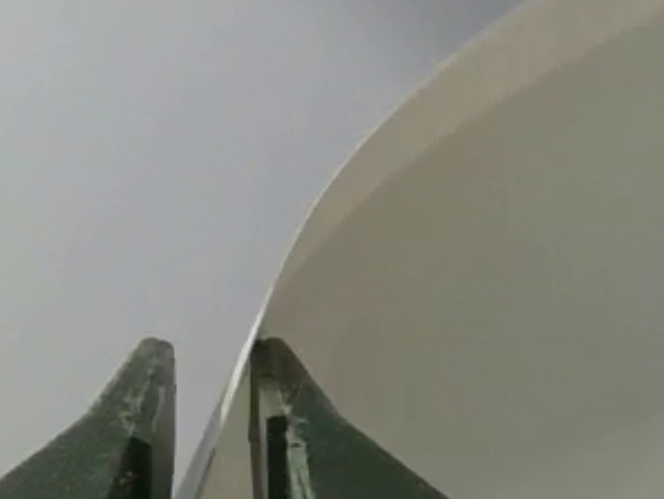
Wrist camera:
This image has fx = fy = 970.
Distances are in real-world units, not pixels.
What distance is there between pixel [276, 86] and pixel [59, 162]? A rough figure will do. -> About 19cm
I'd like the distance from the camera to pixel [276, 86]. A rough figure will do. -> About 77cm
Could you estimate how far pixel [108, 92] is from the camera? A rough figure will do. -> About 78cm
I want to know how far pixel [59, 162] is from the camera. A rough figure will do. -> About 79cm
